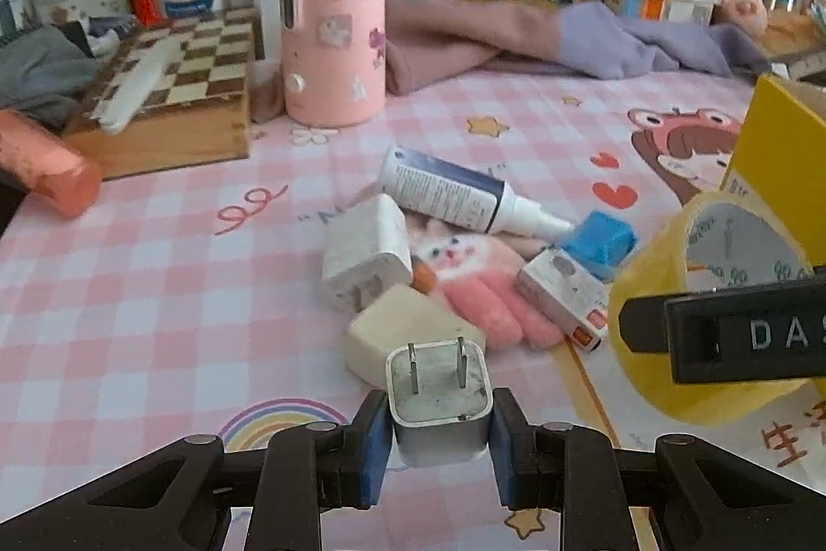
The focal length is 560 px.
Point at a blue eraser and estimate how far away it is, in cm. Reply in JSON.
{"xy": [606, 241], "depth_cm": 31.0}
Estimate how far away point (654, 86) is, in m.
0.564
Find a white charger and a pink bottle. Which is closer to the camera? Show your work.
White charger: at (364, 252), depth ≈ 27.1 cm
Pink bottle: at (33, 155), depth ≈ 30.6 cm
Compare the depths: 27.1 < 30.6
Closer to the camera: white charger
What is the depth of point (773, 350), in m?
0.094
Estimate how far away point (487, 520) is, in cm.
20.7
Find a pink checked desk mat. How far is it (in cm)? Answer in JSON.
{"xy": [144, 290], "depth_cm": 28.8}
